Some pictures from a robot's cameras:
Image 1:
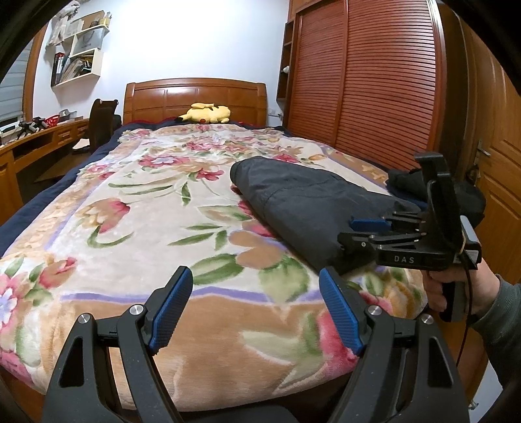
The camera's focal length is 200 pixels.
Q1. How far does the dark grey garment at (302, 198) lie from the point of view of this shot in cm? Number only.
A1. 33.0

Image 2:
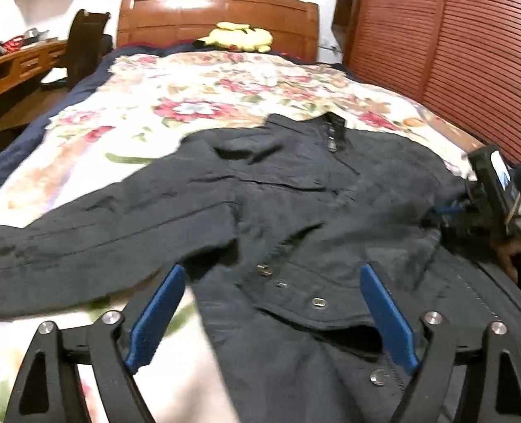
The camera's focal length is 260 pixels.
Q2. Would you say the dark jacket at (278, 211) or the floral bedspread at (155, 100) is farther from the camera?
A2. floral bedspread

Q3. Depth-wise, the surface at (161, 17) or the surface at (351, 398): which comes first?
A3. surface at (351, 398)

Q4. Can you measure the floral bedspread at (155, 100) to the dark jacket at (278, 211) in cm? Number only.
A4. 51.7

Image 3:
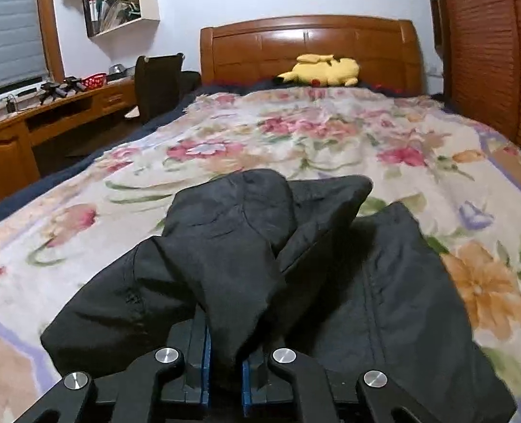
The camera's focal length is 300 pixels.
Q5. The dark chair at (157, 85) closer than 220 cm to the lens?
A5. yes

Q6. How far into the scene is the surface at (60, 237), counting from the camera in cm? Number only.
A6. 43.4

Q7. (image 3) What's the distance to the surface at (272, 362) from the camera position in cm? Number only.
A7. 7.7

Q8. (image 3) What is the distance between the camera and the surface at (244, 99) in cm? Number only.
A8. 149.7

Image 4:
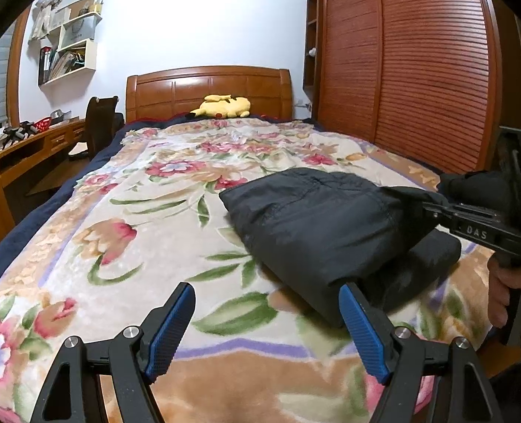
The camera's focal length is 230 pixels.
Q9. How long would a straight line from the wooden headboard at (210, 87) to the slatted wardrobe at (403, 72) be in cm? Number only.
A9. 142.9

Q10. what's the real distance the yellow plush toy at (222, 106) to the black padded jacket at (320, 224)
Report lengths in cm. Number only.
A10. 159.6

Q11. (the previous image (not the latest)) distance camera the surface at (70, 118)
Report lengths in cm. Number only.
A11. 132.5

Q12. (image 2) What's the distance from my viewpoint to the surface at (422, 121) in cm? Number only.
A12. 68.5

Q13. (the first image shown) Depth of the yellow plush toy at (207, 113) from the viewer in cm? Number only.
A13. 152.1

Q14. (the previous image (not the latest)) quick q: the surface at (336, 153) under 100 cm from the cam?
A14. yes

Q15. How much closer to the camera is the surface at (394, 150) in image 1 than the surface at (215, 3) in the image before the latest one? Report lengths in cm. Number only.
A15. 90.7

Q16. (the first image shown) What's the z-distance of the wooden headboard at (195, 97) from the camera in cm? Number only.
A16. 158.6

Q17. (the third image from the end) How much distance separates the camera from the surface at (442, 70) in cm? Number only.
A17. 80.3

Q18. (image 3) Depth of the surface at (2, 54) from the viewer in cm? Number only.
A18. 112.9

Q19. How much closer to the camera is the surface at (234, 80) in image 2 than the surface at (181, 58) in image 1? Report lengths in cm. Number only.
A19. 54.6

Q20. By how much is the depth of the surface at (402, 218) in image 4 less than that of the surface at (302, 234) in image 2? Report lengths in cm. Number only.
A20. 5.0

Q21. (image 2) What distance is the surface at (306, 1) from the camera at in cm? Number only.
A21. 142.5

